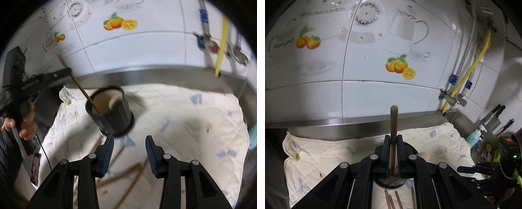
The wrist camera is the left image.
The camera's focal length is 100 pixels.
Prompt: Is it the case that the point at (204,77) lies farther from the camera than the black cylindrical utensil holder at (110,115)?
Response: yes

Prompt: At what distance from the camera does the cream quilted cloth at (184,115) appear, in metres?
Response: 0.260 m

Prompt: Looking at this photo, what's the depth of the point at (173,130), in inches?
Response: 9.6 in

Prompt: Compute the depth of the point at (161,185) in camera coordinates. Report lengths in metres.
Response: 0.162 m

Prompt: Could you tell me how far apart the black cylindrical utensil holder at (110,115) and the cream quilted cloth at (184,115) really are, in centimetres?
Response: 21.2 cm

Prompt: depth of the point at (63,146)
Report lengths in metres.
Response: 0.289 m

